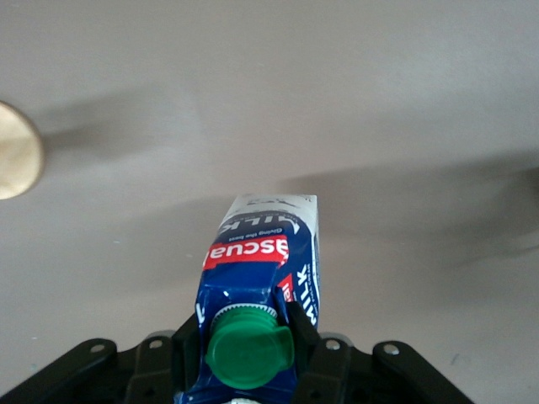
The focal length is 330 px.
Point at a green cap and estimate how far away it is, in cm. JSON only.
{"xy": [249, 348], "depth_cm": 12.7}
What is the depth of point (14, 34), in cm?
38.3
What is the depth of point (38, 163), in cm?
41.1
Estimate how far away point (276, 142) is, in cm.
40.4
